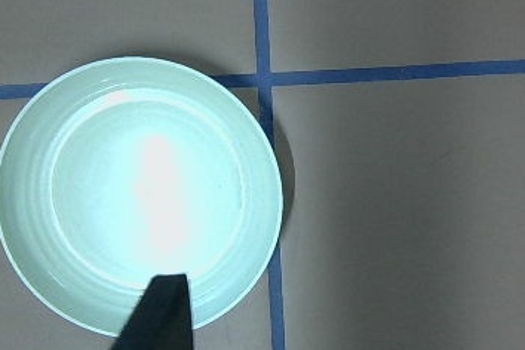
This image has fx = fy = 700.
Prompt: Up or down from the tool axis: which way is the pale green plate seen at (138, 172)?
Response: down

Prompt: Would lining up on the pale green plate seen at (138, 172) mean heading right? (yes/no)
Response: No.

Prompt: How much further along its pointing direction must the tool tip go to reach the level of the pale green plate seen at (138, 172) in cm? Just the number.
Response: 32.3

